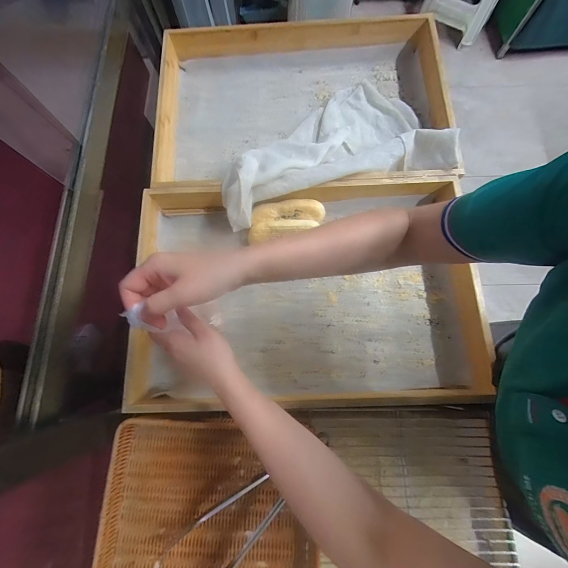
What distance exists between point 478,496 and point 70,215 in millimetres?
759

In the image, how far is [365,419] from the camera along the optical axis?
0.474 metres

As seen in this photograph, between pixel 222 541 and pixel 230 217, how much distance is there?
52.6 centimetres

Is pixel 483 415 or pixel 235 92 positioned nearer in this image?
pixel 483 415

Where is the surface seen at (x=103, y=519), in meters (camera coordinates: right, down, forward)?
(-0.256, 0.333, 0.397)

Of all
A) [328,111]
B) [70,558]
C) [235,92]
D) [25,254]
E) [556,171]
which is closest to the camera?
[556,171]

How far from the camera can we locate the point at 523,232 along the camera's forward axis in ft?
0.840

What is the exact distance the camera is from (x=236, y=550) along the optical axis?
42.0cm

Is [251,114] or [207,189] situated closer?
[207,189]

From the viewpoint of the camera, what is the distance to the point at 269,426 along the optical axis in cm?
30.9

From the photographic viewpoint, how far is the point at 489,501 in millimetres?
439

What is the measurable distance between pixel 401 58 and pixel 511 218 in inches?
24.35

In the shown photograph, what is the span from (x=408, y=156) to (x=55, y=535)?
0.880m

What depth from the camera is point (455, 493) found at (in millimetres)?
443

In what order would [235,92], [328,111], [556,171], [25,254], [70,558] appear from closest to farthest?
1. [556,171]
2. [70,558]
3. [328,111]
4. [235,92]
5. [25,254]

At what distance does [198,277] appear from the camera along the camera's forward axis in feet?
0.875

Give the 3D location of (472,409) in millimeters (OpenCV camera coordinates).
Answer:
(316, 210, 469)

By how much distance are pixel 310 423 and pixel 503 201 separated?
412 mm

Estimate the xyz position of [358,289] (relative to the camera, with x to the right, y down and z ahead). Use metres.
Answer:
(0.149, 0.012, 0.561)

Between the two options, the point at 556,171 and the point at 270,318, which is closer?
the point at 556,171

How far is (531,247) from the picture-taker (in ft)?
0.837

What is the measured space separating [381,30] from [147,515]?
104.3 cm

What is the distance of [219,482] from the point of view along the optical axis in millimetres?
443
